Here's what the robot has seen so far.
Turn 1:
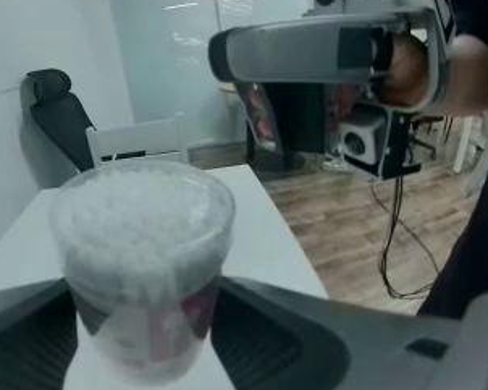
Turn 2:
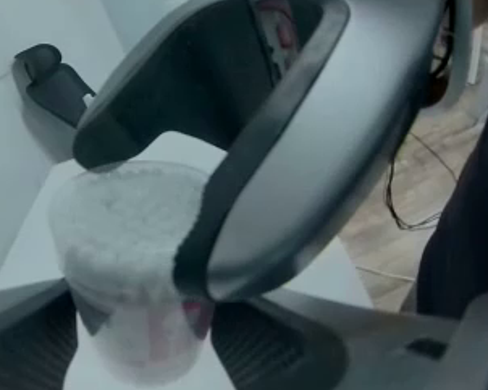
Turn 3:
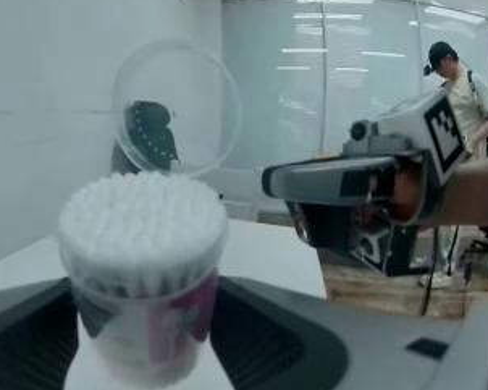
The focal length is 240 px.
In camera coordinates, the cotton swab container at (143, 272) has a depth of 52 mm.
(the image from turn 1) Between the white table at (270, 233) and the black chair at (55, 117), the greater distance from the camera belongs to the black chair.
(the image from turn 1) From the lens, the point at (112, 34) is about 1815 mm away.
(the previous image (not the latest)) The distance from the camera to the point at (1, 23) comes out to 565 mm.
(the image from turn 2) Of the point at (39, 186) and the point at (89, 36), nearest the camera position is the point at (39, 186).
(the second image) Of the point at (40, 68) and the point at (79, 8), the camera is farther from the point at (79, 8).
